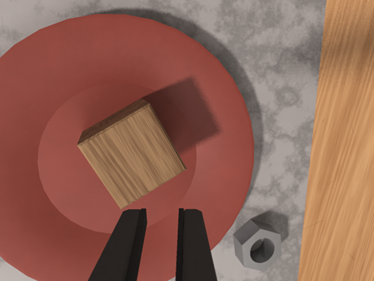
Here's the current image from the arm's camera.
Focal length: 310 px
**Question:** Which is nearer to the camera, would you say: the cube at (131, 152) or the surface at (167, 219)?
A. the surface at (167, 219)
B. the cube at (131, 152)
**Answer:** B

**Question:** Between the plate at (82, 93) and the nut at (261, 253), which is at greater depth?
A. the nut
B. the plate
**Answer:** A

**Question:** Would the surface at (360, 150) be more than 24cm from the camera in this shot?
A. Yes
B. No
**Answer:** A

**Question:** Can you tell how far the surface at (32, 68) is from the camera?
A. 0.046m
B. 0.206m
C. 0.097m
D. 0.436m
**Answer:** B

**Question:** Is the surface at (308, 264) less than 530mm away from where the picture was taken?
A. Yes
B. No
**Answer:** A

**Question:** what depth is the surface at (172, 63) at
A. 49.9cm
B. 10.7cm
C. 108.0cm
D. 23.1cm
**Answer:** D

